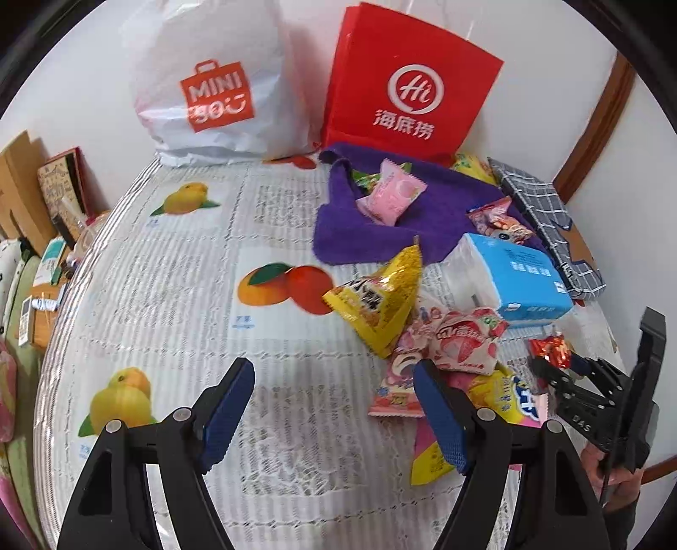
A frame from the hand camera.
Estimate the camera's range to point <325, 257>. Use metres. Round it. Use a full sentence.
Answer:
Point <325, 257> is at a depth of 0.24m.
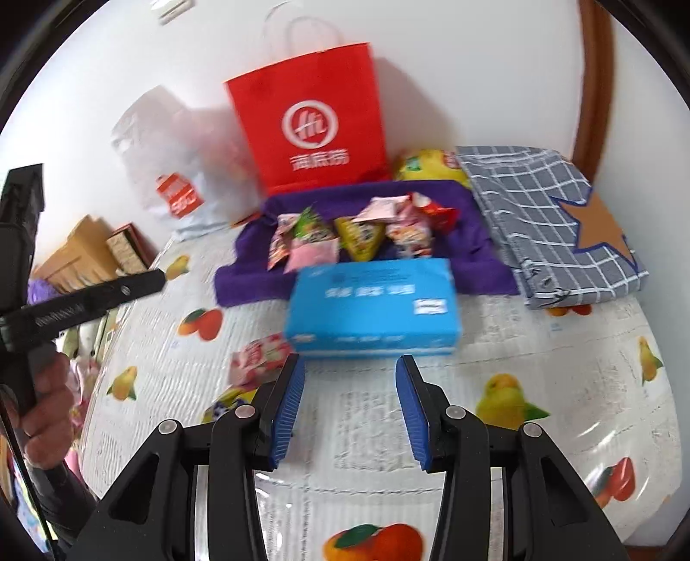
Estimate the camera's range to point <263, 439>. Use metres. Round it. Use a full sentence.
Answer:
Point <263, 439> is at a depth of 0.07m.
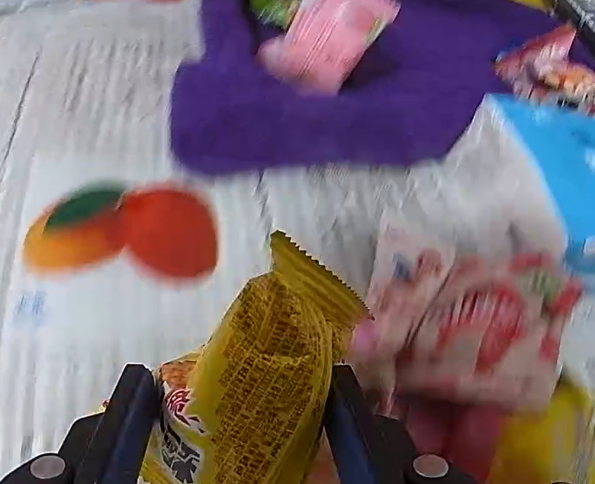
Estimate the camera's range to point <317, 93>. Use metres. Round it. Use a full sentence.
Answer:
Point <317, 93> is at a depth of 0.21m.
